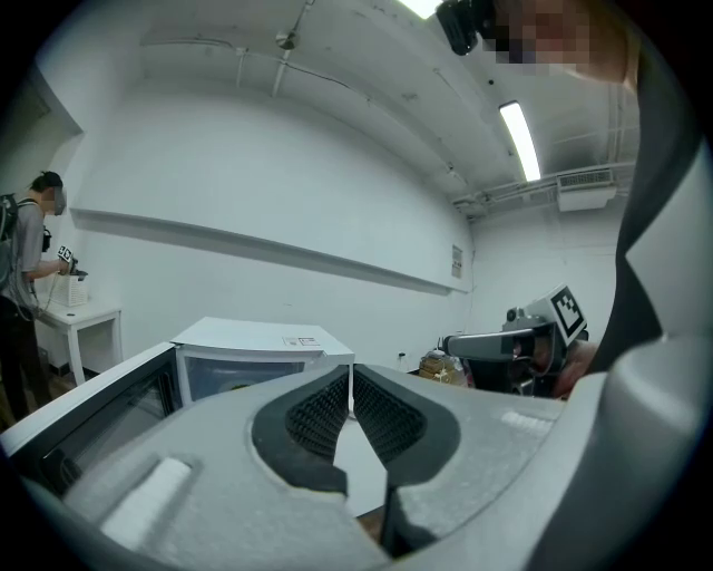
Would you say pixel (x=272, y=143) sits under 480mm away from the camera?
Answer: No
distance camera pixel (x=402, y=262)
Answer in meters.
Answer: 2.006m
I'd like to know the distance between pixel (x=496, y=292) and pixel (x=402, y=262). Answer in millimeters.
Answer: 2243mm
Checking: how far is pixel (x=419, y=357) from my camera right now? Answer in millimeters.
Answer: 2447mm
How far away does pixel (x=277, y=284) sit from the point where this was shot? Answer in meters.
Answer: 1.395m
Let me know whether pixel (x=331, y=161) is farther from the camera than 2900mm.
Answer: No
